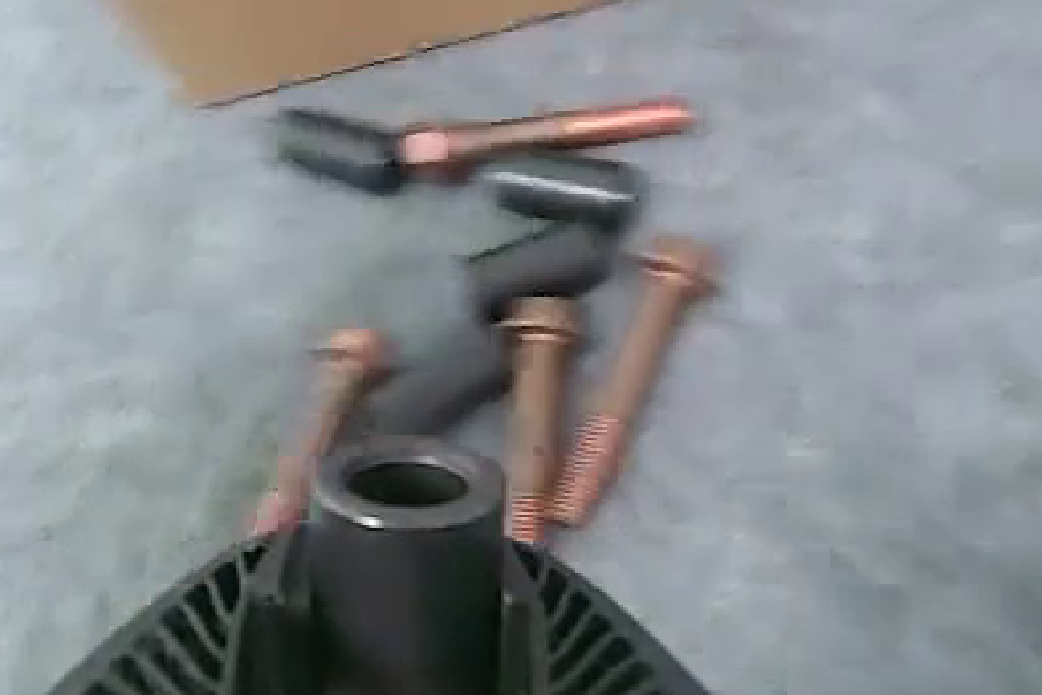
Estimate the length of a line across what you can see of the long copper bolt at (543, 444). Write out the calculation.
True size: about 5.5 cm
Endpoints: (540, 298), (545, 528)
Apparent size = sqrt((545 - 540)^2 + (528 - 298)^2) = 230 px
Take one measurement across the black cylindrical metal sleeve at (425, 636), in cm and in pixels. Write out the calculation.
True size: about 1.9 cm
Endpoints: (314, 636), (497, 636)
Apparent size = 497 - 314 = 183 px
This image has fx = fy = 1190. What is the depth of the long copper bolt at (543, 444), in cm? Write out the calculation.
Distance from the camera = focal length * true size / apparent size = 1190 * 5.5 / 230 = 28.5 cm
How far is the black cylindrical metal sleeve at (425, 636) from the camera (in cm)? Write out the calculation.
Distance from the camera = focal length * true size / apparent size = 1190 * 1.9 / 183 = 12.4 cm
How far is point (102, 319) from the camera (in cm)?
33.3
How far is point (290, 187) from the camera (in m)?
0.340
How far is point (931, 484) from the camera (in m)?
0.265
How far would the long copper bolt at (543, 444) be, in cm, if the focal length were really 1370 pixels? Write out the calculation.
Distance from the camera = focal length * true size / apparent size = 1370 * 5.5 / 230 = 32.8 cm
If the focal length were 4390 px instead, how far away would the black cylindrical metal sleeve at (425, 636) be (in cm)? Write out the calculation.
Distance from the camera = focal length * true size / apparent size = 4390 * 1.9 / 183 = 45.6 cm
